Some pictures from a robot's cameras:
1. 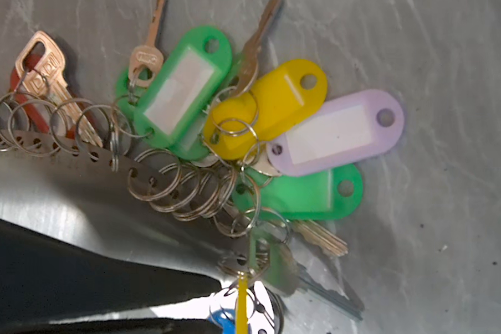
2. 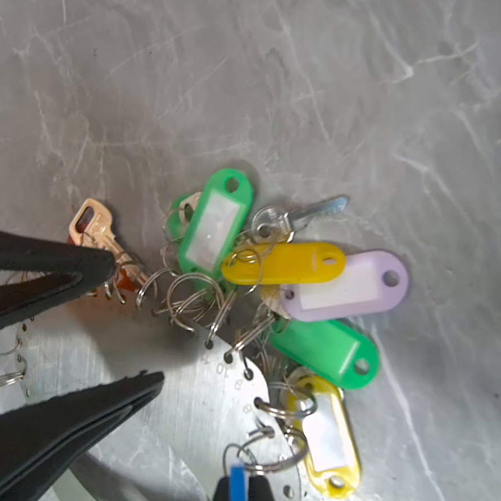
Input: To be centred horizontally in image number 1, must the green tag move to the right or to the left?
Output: Right.
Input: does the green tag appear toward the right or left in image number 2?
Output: Right.
